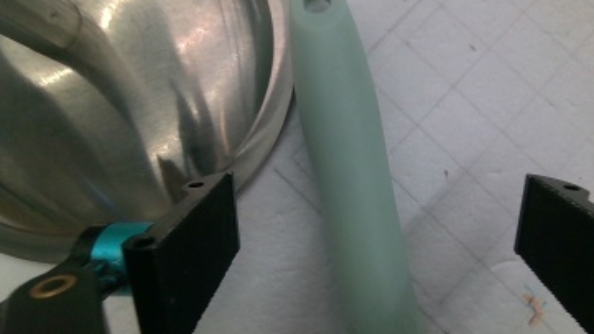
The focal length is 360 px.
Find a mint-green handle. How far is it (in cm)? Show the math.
Pixel: (336, 94)
Endpoints: (316, 175), (387, 161)
Size in pixels = sqrt((387 - 316)**2 + (175 - 161)**2) = 72 px
Physical size ~ 2.2 cm
Distance = focal length * physical size / size in pixels = 360 * 2.2 / 72 = 11.0 cm
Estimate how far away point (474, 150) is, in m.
0.13
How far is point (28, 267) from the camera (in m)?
0.12
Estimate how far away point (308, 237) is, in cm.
12.3
